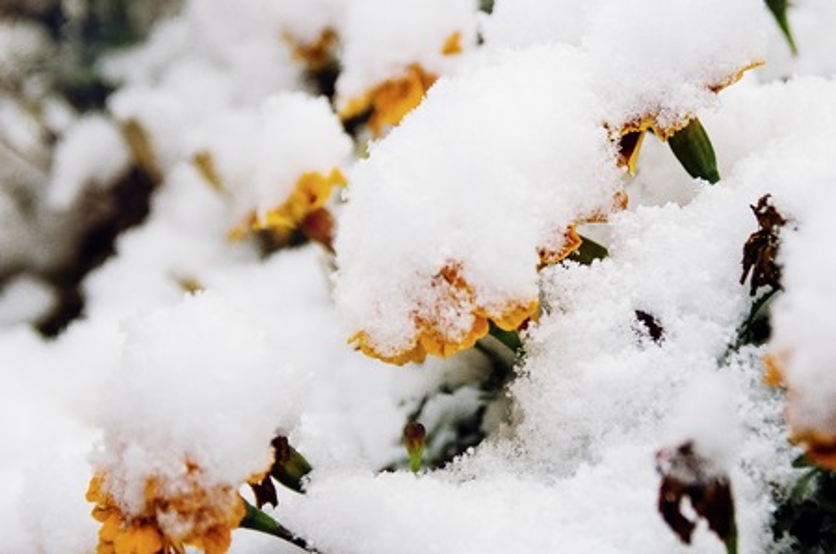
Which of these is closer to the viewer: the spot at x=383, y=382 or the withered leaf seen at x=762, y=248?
The withered leaf seen at x=762, y=248
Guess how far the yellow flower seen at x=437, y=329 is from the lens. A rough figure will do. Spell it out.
Fourteen inches
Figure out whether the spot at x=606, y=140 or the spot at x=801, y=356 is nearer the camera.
The spot at x=801, y=356
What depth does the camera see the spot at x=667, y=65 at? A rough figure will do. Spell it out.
Fifteen inches
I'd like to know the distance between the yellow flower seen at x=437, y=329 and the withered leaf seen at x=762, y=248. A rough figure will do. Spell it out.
Three inches
